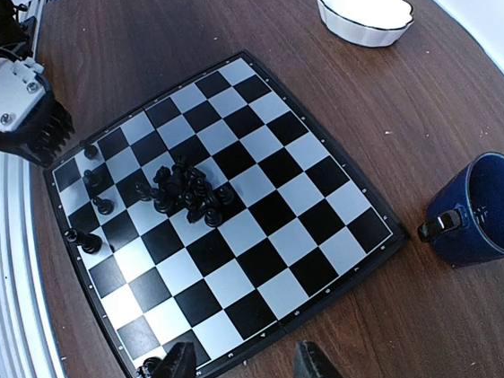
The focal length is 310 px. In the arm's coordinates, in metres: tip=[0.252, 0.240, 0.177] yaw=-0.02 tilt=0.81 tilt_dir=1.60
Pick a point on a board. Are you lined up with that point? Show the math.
Board: pixel (308, 229)
Where the gripper would land, going straight down: (255, 334)
Offset right in the image ≈ 0.047 m
Offset up in the image ≈ 0.087 m
Image right, in the arm's axes = (cos(yaw), sin(yaw)) = (cos(-0.02), sin(-0.02)) = (1.000, -0.020)
Image up, in the arm's axes = (-sin(yaw), cos(yaw)) = (0.020, 1.000)
Move = offset right · image right + offset up · image up = 0.047 · (1.000, -0.020) + 0.087 · (0.020, 1.000) = (0.049, 0.086) m
New position = tip + move = (0.252, 0.240) + (0.049, 0.086) = (0.301, 0.326) m
Length of the move = √(0.049² + 0.086²) = 0.099 m
Lined up (within 0.02 m)? 0.099 ≥ 0.02, so no
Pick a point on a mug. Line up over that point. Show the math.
Mug: pixel (473, 226)
Where the gripper would land, going straight down: (255, 334)
Offset right in the image ≈ 0.169 m
Offset up in the image ≈ 0.060 m
Image right, in the arm's axes = (cos(yaw), sin(yaw)) = (cos(-0.02), sin(-0.02)) = (1.000, -0.020)
Image up, in the arm's axes = (-sin(yaw), cos(yaw)) = (0.020, 1.000)
Move = offset right · image right + offset up · image up = 0.169 · (1.000, -0.020) + 0.060 · (0.020, 1.000) = (0.170, 0.057) m
New position = tip + move = (0.252, 0.240) + (0.170, 0.057) = (0.422, 0.297) m
Length of the move = √(0.170² + 0.057²) = 0.179 m
Lined up before moving (within 0.02 m)? 0.179 ≥ 0.02, so no
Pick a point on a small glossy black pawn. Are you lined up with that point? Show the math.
Small glossy black pawn: pixel (104, 206)
Where the gripper would land, going straight down: (255, 334)
Offset right in the image ≈ -0.140 m
Offset up in the image ≈ 0.113 m
Image right, in the arm's axes = (cos(yaw), sin(yaw)) = (cos(-0.02), sin(-0.02)) = (1.000, -0.020)
Image up, in the arm's axes = (-sin(yaw), cos(yaw)) = (0.020, 1.000)
Move = offset right · image right + offset up · image up = -0.140 · (1.000, -0.020) + 0.113 · (0.020, 1.000) = (-0.138, 0.116) m
New position = tip + move = (0.252, 0.240) + (-0.138, 0.116) = (0.114, 0.356) m
Length of the move = √((-0.138)² + 0.116²) = 0.180 m
Lined up (within 0.02 m)? 0.180 ≥ 0.02, so no
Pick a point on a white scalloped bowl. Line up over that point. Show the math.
White scalloped bowl: pixel (357, 33)
Where the gripper would land, going straight down: (255, 334)
Offset right in the image ≈ 0.143 m
Offset up in the image ≈ 0.329 m
Image right, in the arm's axes = (cos(yaw), sin(yaw)) = (cos(-0.02), sin(-0.02)) = (1.000, -0.020)
Image up, in the arm's axes = (-sin(yaw), cos(yaw)) = (0.020, 1.000)
Move = offset right · image right + offset up · image up = 0.143 · (1.000, -0.020) + 0.329 · (0.020, 1.000) = (0.150, 0.326) m
New position = tip + move = (0.252, 0.240) + (0.150, 0.326) = (0.402, 0.566) m
Length of the move = √(0.150² + 0.326²) = 0.359 m
Lined up before moving (within 0.02 m)? 0.359 ≥ 0.02, so no
